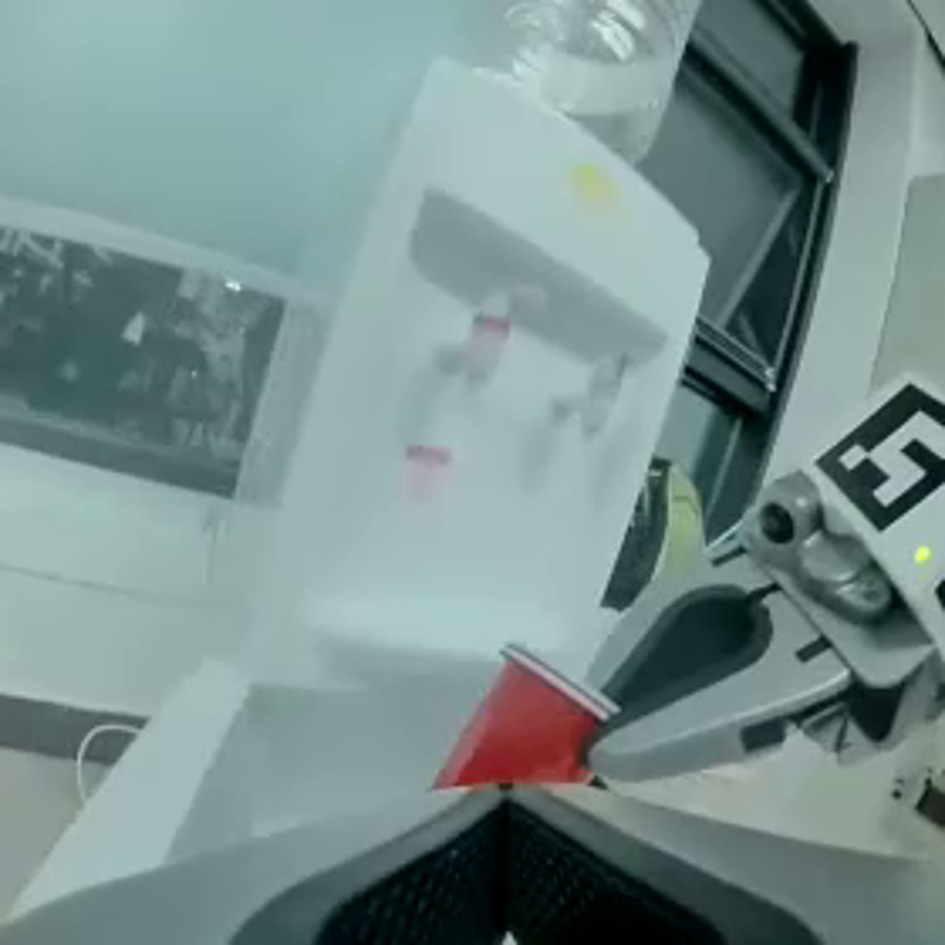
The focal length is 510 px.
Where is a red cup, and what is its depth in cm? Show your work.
Position in the image: (534, 730)
Edge pixels: (474, 716), (588, 774)
Apparent size = sqrt((588 - 474)^2 + (774 - 716)^2) = 128 px
True size ≈ 5.3 cm
Distance = focal length * true size / apparent size = 510 * 5.3 / 128 = 21.1 cm
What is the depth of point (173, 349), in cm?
80.2
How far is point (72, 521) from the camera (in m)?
0.600
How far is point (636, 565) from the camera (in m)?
0.989
